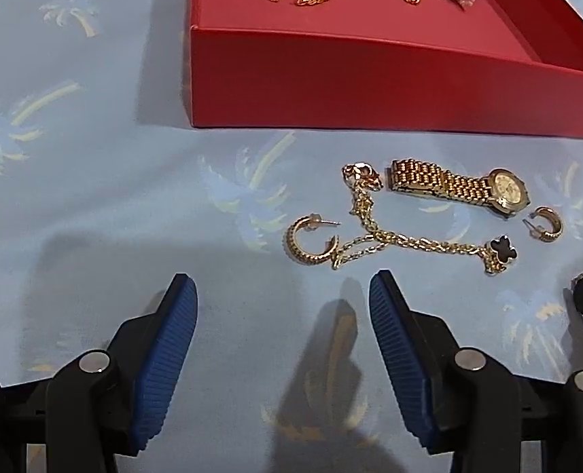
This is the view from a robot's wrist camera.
[request] ok so the spot at (395, 263) and the spot at (174, 365), which one is further away from the camera in this shot
A. the spot at (395, 263)
B. the spot at (174, 365)
[reply] A
[request] What's the range from the camera to the spot at (511, 245)?
A. 25.7 centimeters
B. 16.2 centimeters
C. 40.9 centimeters
D. 65.1 centimeters
[reply] B
[request] Need depth of the red tray near (390, 84) from the camera.
A. 15.3 centimeters
B. 7.3 centimeters
[reply] A
[request] What is the distance between the red tray near (390, 84) and the spot at (174, 188), measured point to point?
A. 4.4 centimeters
B. 9.2 centimeters
C. 2.1 centimeters
[reply] B
